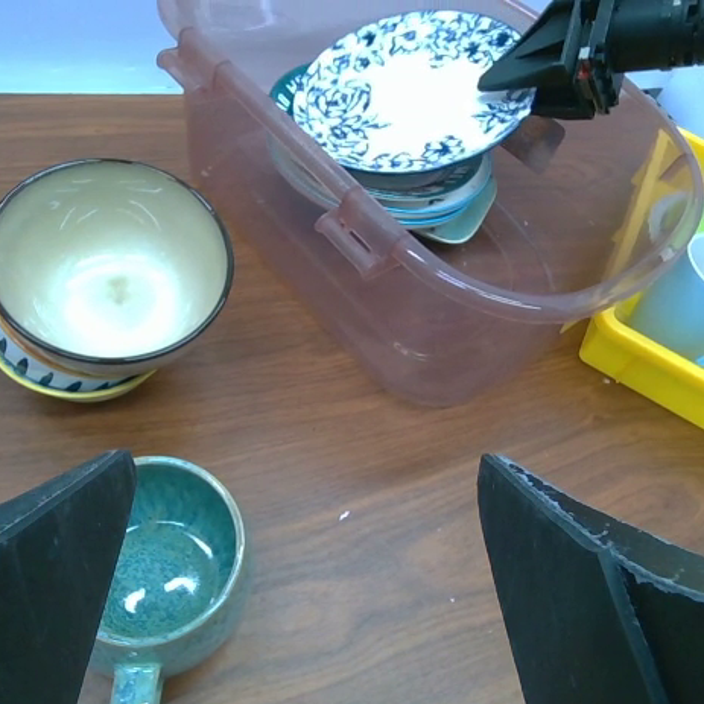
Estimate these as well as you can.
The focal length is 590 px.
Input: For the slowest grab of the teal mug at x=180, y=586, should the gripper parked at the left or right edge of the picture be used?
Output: right
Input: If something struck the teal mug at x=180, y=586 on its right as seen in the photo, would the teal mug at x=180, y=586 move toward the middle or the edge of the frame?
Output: the edge
